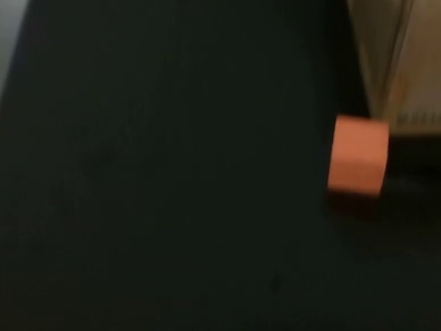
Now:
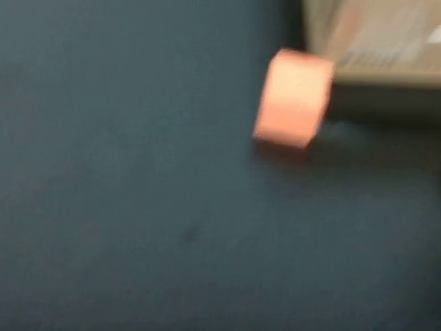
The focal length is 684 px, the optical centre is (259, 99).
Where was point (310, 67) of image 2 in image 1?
[370, 129]
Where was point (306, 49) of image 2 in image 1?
[367, 114]
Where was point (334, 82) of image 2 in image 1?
[395, 139]
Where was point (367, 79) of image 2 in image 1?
[426, 137]
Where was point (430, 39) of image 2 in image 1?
out of view
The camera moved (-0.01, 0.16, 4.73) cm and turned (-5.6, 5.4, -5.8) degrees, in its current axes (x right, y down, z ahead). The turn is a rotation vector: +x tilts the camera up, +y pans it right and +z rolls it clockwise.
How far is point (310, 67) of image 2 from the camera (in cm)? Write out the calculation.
Same point in image 1: (370, 129)
Lens distortion: small
Corrected for the turn = (370, 129) rotated by (5.6, -5.4, 5.8) degrees = (305, 70)
Shift in x = 305 - 310 = -5 px, too small to triangulate
Depth by eye ≈ 43.8 cm
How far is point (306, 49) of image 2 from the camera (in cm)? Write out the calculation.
Same point in image 1: (367, 114)
Lens distortion: small
Corrected for the turn = (367, 114) rotated by (5.6, -5.4, 5.8) degrees = (303, 55)
Shift in y = 55 - 49 = 6 px, too small to triangulate
Depth by eye ≈ 49.4 cm
